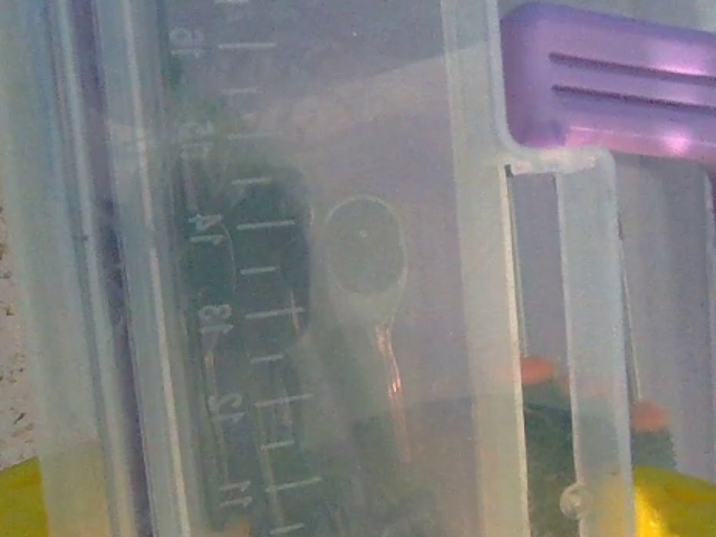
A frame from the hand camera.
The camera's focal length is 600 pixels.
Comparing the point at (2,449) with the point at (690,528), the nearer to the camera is the point at (690,528).
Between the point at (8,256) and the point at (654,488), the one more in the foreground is the point at (654,488).
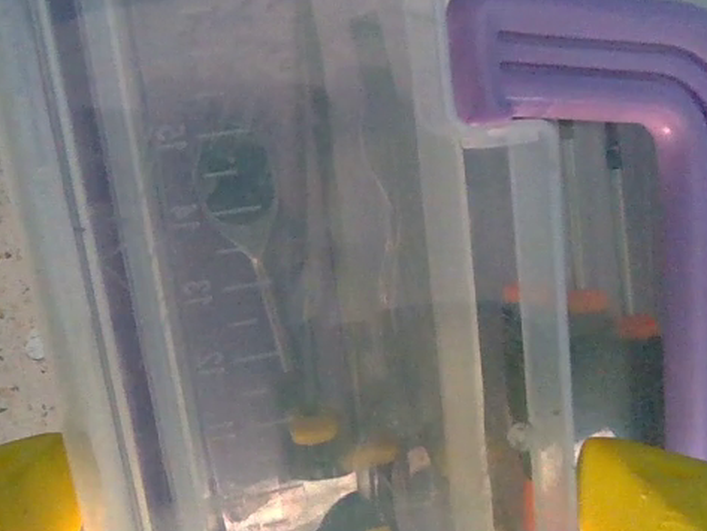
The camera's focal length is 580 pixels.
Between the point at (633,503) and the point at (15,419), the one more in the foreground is the point at (633,503).
